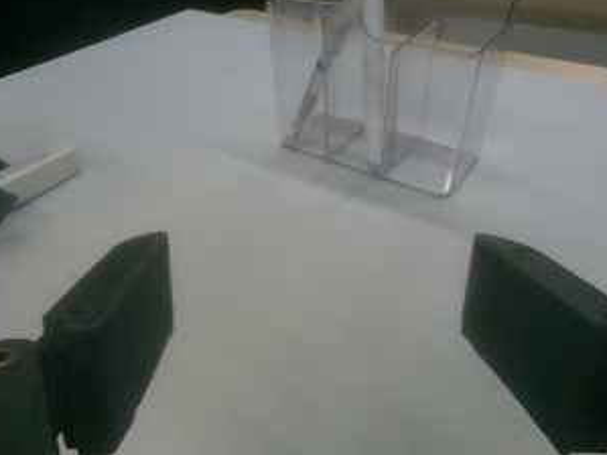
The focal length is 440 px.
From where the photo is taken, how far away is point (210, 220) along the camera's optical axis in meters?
0.264

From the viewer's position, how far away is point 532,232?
0.246 m

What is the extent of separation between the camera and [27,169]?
0.278 meters

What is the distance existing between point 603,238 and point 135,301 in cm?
25.0

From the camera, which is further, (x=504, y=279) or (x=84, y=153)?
(x=84, y=153)

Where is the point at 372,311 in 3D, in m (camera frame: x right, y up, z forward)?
(0.032, -0.040, 0.209)

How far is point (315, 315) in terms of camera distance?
20.8cm

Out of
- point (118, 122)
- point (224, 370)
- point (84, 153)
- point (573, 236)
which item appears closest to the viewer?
point (224, 370)

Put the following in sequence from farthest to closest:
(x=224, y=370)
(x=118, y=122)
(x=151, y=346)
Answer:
(x=118, y=122), (x=224, y=370), (x=151, y=346)

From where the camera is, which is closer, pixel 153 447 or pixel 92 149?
pixel 153 447

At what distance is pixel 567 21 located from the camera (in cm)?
148.4

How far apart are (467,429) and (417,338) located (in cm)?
4.2

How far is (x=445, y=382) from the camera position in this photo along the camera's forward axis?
0.181 m

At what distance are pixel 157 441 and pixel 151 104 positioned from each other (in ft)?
0.999

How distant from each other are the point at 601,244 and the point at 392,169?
11.6 centimetres

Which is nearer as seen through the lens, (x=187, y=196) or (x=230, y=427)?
(x=230, y=427)

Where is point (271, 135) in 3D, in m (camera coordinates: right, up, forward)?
(-0.025, 0.071, 0.338)

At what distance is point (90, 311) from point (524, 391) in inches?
3.05

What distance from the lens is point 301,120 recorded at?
29.7 cm

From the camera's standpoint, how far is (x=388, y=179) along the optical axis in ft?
0.930

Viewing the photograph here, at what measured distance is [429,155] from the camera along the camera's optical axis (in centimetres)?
25.6

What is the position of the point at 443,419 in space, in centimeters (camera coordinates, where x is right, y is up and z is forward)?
(5.3, -7.3, 16.9)

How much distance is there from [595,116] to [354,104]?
0.653ft
